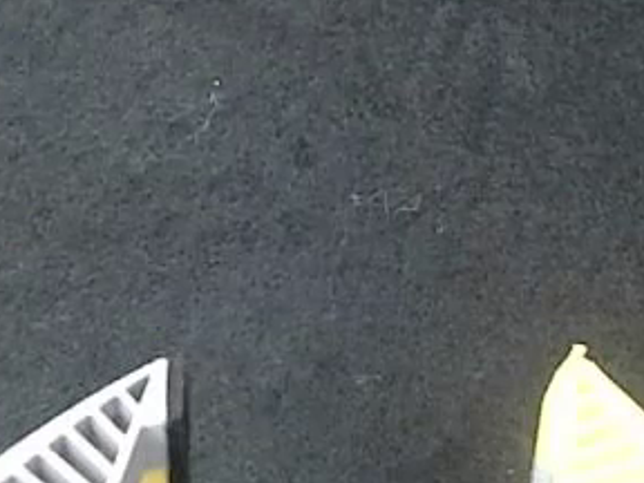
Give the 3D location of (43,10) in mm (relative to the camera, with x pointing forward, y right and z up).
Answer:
(218, -61, 51)

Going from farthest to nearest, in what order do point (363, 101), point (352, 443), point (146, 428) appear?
point (363, 101), point (352, 443), point (146, 428)

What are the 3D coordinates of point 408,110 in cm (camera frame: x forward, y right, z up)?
(21.3, 1.8, 2.7)

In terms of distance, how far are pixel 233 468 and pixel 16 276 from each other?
56 millimetres

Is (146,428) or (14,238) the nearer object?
(146,428)

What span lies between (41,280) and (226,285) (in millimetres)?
36

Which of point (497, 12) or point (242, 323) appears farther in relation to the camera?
point (497, 12)

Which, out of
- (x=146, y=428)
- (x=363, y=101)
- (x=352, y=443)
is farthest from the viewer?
(x=363, y=101)

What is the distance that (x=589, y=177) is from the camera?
209mm

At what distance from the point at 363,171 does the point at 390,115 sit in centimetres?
1.4

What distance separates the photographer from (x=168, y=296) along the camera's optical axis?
0.19 m

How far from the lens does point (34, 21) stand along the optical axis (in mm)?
217

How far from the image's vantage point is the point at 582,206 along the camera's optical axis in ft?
0.68

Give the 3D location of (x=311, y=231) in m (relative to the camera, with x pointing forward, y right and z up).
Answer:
(0.201, -0.002, 0.002)

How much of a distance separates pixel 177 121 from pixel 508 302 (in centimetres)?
7.6

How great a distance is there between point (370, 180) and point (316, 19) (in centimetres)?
4.0

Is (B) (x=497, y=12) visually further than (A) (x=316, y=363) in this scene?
Yes

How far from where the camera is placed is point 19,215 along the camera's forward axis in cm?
19.9

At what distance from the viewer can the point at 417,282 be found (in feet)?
0.65

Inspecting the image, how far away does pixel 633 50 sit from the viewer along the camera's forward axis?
0.729 ft

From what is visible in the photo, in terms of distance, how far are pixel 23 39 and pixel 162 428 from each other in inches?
5.12

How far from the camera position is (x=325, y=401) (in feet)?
0.62

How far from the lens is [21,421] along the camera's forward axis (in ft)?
0.60
